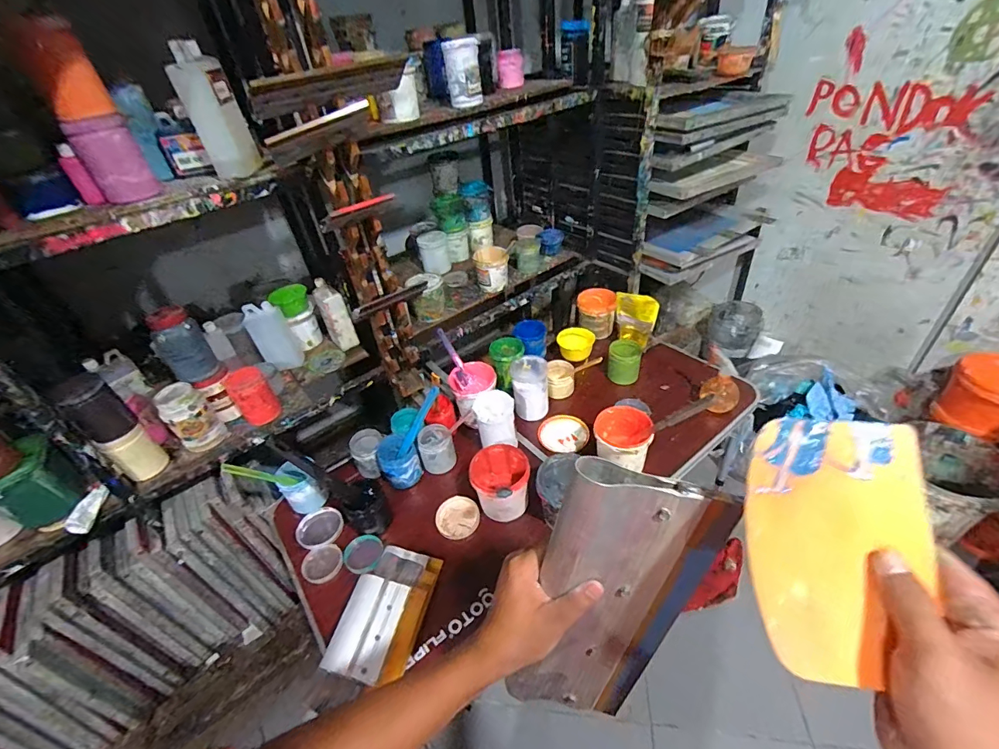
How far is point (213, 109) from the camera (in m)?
0.808
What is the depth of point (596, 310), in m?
1.365
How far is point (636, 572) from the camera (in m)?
0.387
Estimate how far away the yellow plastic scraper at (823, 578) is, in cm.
25.7
